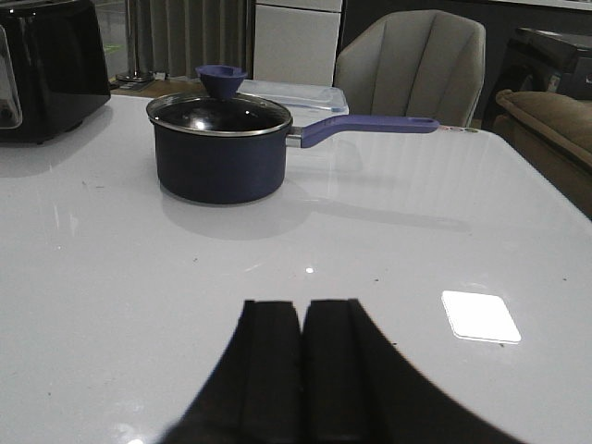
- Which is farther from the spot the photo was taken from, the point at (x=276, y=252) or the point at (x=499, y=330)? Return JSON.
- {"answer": "point at (x=276, y=252)"}
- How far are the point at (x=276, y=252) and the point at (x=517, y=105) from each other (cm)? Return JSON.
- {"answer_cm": 148.5}
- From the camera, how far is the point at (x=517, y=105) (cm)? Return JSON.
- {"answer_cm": 163.0}
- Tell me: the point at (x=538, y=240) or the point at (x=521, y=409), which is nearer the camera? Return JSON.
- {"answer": "point at (x=521, y=409)"}
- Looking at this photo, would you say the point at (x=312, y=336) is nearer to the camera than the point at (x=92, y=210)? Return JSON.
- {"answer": true}
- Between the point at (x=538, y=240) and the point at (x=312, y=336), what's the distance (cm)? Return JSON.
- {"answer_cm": 50.8}
